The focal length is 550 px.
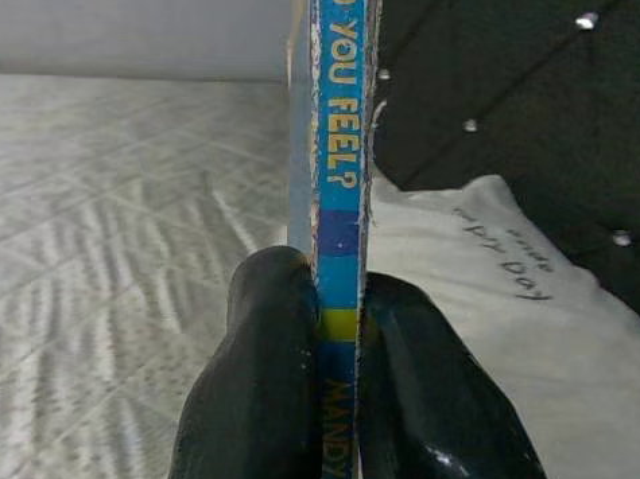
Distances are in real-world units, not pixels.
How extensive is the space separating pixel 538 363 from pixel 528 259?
0.463 feet

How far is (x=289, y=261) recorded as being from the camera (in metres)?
0.090

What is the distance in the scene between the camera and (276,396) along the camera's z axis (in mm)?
63

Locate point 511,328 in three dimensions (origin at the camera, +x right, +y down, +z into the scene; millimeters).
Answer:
(158, 74, 457)

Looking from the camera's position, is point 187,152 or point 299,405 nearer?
point 299,405

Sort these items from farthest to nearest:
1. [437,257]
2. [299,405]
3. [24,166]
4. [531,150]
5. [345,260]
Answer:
[24,166] → [531,150] → [437,257] → [345,260] → [299,405]

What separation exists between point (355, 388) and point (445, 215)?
532 mm

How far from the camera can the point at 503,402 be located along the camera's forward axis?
0.228ft

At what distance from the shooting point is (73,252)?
2.274 feet

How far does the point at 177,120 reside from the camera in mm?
1091

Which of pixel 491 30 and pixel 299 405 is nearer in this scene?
pixel 299 405

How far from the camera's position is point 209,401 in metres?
0.065

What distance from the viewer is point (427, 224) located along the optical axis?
586 mm

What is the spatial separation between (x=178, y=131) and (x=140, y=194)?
0.835ft

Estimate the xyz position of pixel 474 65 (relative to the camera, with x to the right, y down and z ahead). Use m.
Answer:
(0.221, -0.249, 0.794)

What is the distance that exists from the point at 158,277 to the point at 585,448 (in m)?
0.503

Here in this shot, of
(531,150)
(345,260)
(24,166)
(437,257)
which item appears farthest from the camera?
(24,166)

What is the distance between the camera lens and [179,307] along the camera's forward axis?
2.122 ft

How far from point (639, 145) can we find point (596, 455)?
35.1cm

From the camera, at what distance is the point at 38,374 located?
52.6cm

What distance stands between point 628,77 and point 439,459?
637 mm

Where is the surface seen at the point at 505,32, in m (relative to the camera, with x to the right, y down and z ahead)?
(0.244, -0.273, 0.733)

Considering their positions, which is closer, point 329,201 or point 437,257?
point 329,201
